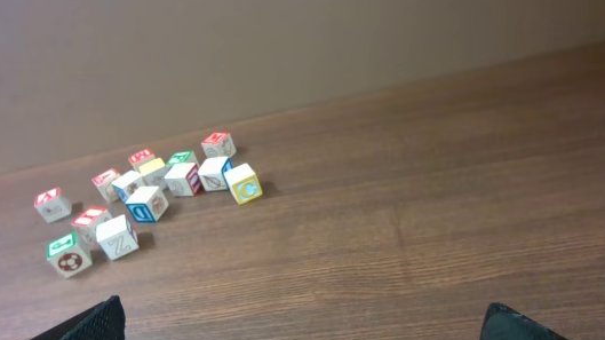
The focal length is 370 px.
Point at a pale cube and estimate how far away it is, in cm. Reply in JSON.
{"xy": [53, 206], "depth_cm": 47.2}
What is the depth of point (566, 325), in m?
0.229
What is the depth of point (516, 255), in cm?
27.9
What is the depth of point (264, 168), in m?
0.468
